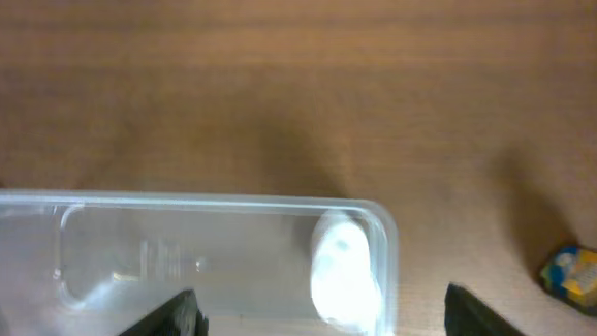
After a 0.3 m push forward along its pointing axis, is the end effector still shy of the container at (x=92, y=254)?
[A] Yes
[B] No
B

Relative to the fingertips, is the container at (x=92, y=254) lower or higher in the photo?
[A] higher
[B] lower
A

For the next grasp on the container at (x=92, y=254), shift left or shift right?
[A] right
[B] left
B

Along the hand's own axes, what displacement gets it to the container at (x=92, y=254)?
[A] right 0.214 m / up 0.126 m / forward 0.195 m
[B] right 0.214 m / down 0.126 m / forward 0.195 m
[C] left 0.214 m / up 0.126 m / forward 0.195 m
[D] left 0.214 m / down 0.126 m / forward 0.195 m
D

